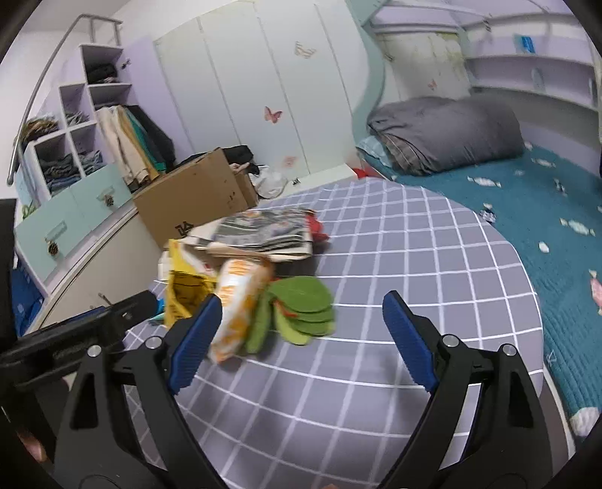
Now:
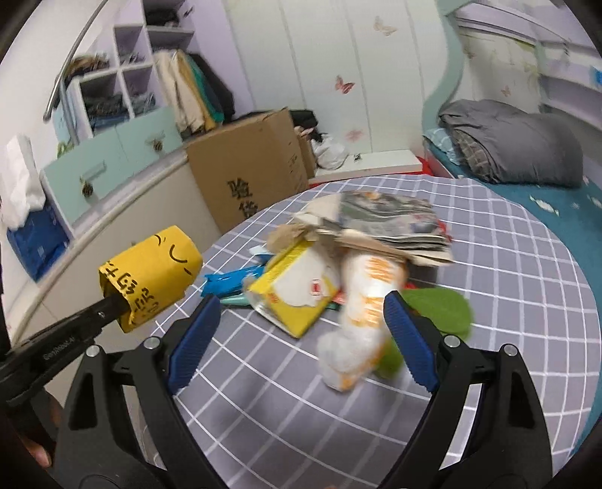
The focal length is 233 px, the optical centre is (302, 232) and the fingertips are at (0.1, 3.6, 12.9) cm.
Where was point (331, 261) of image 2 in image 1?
[215, 270]
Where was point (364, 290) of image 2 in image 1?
[221, 283]
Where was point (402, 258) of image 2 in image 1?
[259, 257]
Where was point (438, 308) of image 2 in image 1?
[297, 293]
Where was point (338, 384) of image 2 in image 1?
[215, 357]
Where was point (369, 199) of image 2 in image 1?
[249, 217]
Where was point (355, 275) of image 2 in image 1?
[221, 275]
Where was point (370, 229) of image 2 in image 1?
[239, 241]
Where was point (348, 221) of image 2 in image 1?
[222, 237]
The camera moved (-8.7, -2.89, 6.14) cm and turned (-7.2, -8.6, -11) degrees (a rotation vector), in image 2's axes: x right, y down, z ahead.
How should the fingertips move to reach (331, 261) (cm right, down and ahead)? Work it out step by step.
Match in image 1: (215, 270)
Lens distortion: small
With the camera's turn undone = (215, 270) rotated by (7.2, 8.6, 11) degrees = (251, 226)
Shift in x = 251 - 331 = -80 px
Pixels from centre = 251 - 302 = -51 px
Depth = (focal length * move right - pixels from centre * move ahead) / shift = (233 * (-8.7) - (-51) * 6.14) / (-80) = (-2027.1 - (-313.14)) / (-80) = -1713.96 / (-80) = 21.4 cm
Right of the camera = (x - centre x) * depth / focal length = (331 - 302) * 21.4 / 233 = 2.7 cm
Down from the camera = (y - centre y) * depth / focal length = (261 - 232) * 21.4 / 233 = 2.7 cm
From the fingertips = (right, down, depth) - fingertips = (2.7, 2.7, 21.4) - (0.1, 3.6, 12.9) = (2.6, -0.9, 8.5) cm
Would closing now pinch that exact spot? no
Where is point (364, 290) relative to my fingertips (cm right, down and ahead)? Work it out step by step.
Match in image 1: (221, 283)
Lens distortion: too large to triangulate
Estimated depth ≈ 14.3 cm
Right of the camera ≈ 4.0 cm
Down from the camera ≈ 3.8 cm
From the fingertips = (right, down, depth) - fingertips = (4.0, 3.8, 14.3) - (0.1, 3.6, 12.9) = (3.9, 0.2, 1.4) cm
Would closing now pinch that exact spot? maybe
